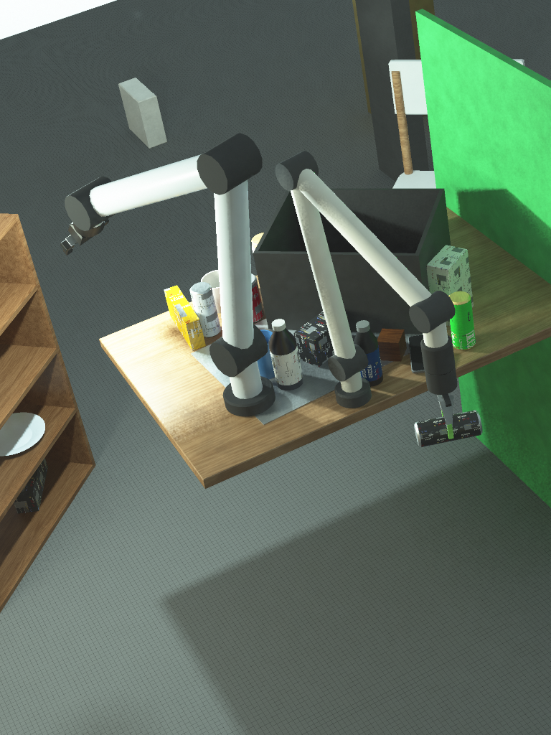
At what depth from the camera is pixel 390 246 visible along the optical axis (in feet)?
12.14

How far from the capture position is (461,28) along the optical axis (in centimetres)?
670.2

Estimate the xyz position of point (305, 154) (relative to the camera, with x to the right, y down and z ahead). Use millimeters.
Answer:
(63, -438, 3028)

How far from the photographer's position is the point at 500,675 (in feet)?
11.87

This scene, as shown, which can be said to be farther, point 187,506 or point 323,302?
point 187,506

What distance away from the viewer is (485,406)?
13.819ft

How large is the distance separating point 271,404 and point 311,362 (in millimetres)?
170

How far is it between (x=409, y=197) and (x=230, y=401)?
70.7 cm

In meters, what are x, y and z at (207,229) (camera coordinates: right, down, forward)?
(-0.259, -0.527, 5.617)

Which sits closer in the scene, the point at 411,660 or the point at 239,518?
the point at 411,660

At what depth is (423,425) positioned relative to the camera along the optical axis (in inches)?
119.11

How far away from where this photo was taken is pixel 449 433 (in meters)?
3.01

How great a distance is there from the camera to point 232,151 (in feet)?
9.48

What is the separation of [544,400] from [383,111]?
1997 mm

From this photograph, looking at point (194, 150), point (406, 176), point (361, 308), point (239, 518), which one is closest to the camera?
point (361, 308)

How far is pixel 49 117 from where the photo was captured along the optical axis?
6670mm

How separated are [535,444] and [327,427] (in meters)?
0.95
